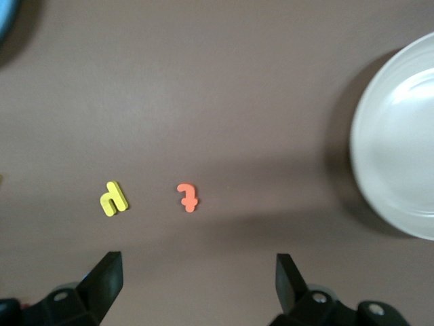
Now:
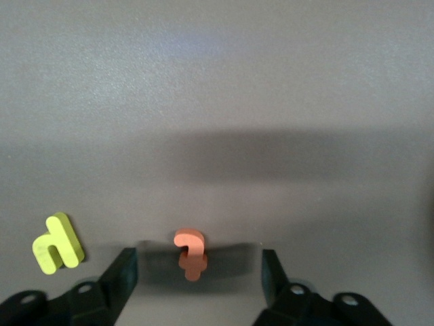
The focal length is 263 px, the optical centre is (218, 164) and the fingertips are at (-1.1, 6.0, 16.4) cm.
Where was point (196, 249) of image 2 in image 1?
[190, 192]
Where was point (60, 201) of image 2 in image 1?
[113, 174]
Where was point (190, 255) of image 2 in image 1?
[187, 196]
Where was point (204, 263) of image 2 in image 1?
[196, 201]
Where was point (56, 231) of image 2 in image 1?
[112, 190]
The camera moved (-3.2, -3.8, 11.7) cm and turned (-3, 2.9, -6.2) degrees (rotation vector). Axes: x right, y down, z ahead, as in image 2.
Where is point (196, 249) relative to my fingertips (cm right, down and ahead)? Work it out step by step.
Same point in image 1: (190, 192)
Lens distortion: small
Without the rotation = (190, 192) rotated by (3, -2.9, 6.2) degrees = (174, 174)
Parallax in y = 174 - 249 = -75 px
Pixels from centre = 174 - 164 = 10 px
Depth = (focal length × move down - pixels from centre × move ahead) / parallax = (263 × (-3.8) - 10 × 11.7) / (-75) = (-999.4 - 117) / (-75) = -1116.4 / (-75) = 14.9 cm
Right of the camera = (x - centre x) × depth / focal length = (196 - 218) × 14.9 / 263 = -1.2 cm
Down from the camera = (y - centre y) × depth / focal length = (249 - 164) × 14.9 / 263 = 4.8 cm
Offset = (right, down, depth) - fingertips = (-1.2, 4.8, 14.9) - (-1.1, 6.0, 16.4) = (-0.1, -1.2, -1.5) cm
Is that point where the fingertips would close? maybe
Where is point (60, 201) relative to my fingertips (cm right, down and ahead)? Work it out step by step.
Same point in image 1: (113, 174)
Lens distortion: small
Without the rotation = (113, 174) rotated by (3, -2.9, 6.2) degrees = (97, 148)
Parallax in y = 148 - 201 = -53 px
Pixels from centre = 148 - 164 = -16 px
Depth = (focal length × move down - pixels from centre × move ahead) / parallax = (263 × (-3.8) - (-16) × 11.7) / (-53) = (-999.4 - (-187.2)) / (-53) = -812.2 / (-53) = 15.3 cm
Right of the camera = (x - centre x) × depth / focal length = (60 - 218) × 15.3 / 263 = -9.2 cm
Down from the camera = (y - centre y) × depth / focal length = (201 - 164) × 15.3 / 263 = 2.2 cm
Offset = (right, down, depth) - fingertips = (-9.2, 2.2, 15.3) - (-1.1, 6.0, 16.4) = (-8.1, -3.8, -1.1) cm
Is that point where the fingertips would close? no
